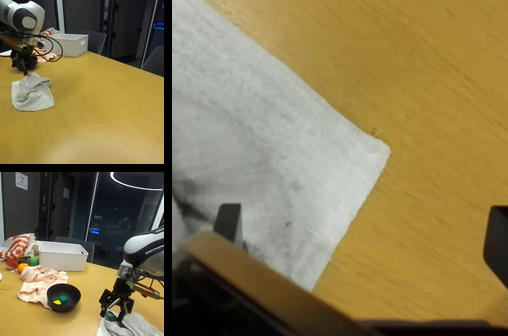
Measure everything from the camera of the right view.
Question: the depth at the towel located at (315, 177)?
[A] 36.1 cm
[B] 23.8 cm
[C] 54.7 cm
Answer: B

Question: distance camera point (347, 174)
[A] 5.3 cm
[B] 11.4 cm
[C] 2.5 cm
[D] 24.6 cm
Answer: D

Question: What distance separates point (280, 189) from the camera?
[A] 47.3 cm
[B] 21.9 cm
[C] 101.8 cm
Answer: B

